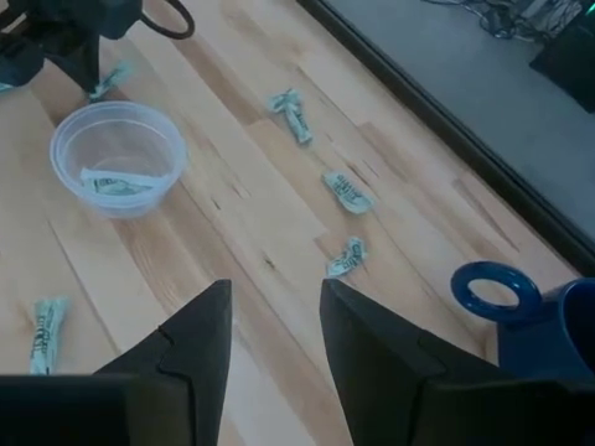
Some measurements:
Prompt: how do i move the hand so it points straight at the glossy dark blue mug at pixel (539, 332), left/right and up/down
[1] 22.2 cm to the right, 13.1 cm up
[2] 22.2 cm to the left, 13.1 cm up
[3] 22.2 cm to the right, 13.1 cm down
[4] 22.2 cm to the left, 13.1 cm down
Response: 3

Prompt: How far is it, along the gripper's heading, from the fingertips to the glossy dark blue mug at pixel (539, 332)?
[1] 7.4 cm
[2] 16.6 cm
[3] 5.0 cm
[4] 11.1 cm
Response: 2

